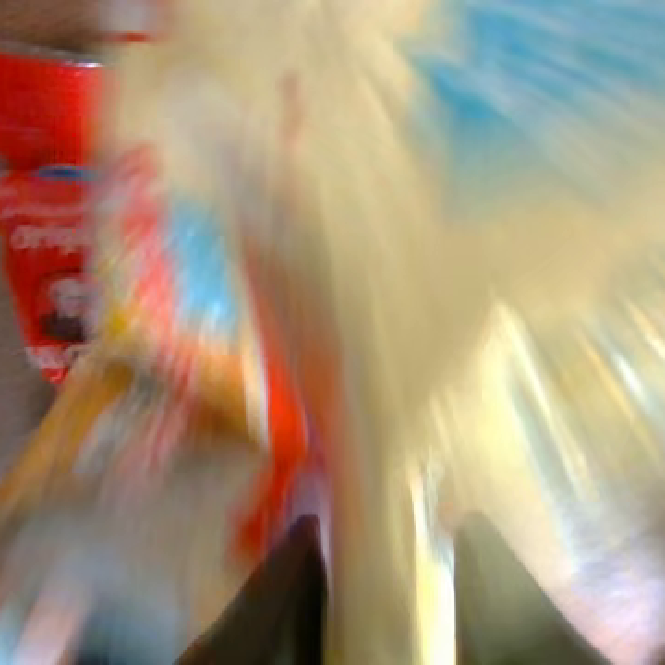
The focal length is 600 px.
Could you work out the full three-part move from my fingertips to the packet seen at (13, 91)? Report lengths in centimetres. Answer in a sentence.
Travel 10.5 centimetres to the left, 6.0 centimetres up and 10.5 centimetres forward.

